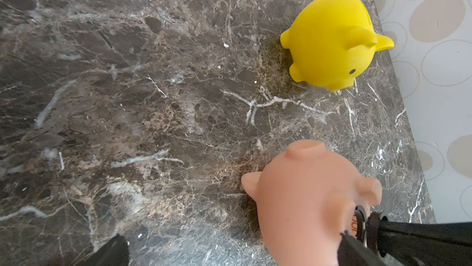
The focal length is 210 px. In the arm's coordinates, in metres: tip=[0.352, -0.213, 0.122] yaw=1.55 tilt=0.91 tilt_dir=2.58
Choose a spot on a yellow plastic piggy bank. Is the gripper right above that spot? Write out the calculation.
Yellow plastic piggy bank: pixel (332, 40)
Going straight down, the gripper lands at: (162, 221)
Error right in the image ≈ 0.165 m
Error up in the image ≈ 0.186 m
Image right, in the arm's axes = (cos(yaw), sin(yaw)) = (cos(1.55), sin(1.55)) = (0.021, 1.000)
Image up, in the arm's axes = (-sin(yaw), cos(yaw)) = (-1.000, 0.021)
Move = error right * image right + error up * image up = 0.165 * (0.021, 1.000) + 0.186 * (-1.000, 0.021) = (-0.183, 0.169) m
Target = tip + move = (0.352, -0.213) + (-0.183, 0.169) = (0.169, -0.044) m
Distance to move = sqrt((-0.183)^2 + 0.169^2) = 0.249 m
Lined up (within 0.02 m)? 0.249 >= 0.02, so no
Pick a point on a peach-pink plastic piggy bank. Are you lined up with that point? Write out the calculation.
Peach-pink plastic piggy bank: pixel (309, 189)
Going straight down, the gripper lands at: (162, 221)
Error right in the image ≈ 0.089 m
Error up in the image ≈ 0.024 m
Image right, in the arm's axes = (cos(yaw), sin(yaw)) = (cos(1.55), sin(1.55)) = (0.021, 1.000)
Image up, in the arm's axes = (-sin(yaw), cos(yaw)) = (-1.000, 0.021)
Move = error right * image right + error up * image up = 0.089 * (0.021, 1.000) + 0.024 * (-1.000, 0.021) = (-0.022, 0.090) m
Target = tip + move = (0.352, -0.213) + (-0.022, 0.090) = (0.330, -0.123) m
Distance to move = sqrt((-0.022)^2 + 0.090^2) = 0.093 m
Lined up (within 0.02 m)? 0.093 >= 0.02, so no
